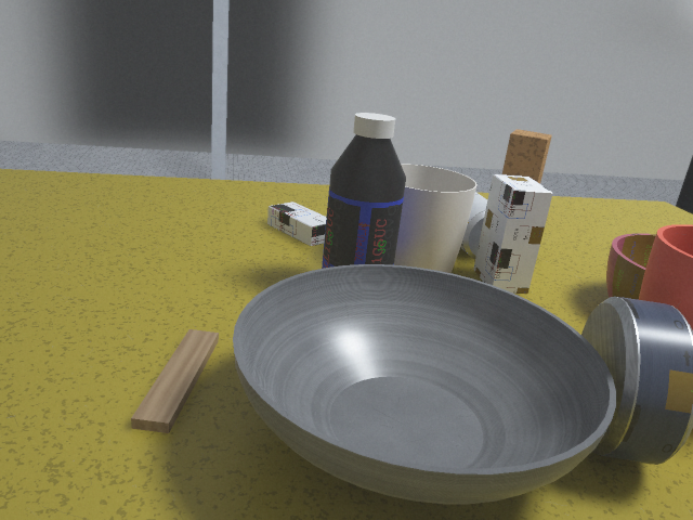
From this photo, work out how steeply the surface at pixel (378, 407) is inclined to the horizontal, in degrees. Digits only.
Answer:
0
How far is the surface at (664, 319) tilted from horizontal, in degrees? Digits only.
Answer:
11
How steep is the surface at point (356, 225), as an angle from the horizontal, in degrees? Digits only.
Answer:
90
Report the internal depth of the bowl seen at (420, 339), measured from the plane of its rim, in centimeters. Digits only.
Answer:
5.2
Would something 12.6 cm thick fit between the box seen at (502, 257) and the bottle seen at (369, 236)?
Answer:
No
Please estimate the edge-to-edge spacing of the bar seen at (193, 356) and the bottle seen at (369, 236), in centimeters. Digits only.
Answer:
10.8
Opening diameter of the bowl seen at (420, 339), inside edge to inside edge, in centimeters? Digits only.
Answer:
18.4
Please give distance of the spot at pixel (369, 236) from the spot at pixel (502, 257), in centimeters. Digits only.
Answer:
12.7
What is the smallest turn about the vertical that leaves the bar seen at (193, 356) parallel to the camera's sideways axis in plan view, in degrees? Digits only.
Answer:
86
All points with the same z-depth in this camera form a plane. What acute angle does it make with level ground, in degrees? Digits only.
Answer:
67
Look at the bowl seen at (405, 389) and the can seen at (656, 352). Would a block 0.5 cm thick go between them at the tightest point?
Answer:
No
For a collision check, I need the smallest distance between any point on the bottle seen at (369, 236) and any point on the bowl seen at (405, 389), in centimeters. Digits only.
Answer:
5.2
